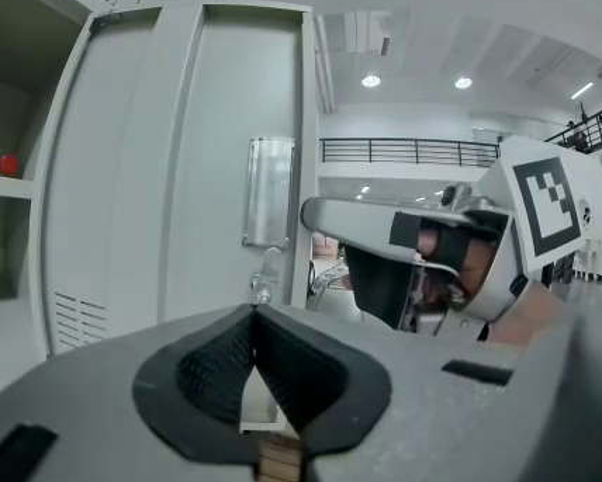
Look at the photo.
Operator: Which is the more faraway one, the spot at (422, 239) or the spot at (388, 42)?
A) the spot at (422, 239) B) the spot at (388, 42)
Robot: B
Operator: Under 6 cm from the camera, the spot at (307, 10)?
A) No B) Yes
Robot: A
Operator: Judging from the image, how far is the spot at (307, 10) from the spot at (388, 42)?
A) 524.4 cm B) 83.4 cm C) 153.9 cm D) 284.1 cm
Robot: A
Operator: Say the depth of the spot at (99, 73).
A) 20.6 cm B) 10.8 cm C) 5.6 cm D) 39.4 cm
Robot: B
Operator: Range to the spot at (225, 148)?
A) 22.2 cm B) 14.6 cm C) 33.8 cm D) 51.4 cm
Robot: B
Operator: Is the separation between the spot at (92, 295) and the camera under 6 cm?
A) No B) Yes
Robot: A
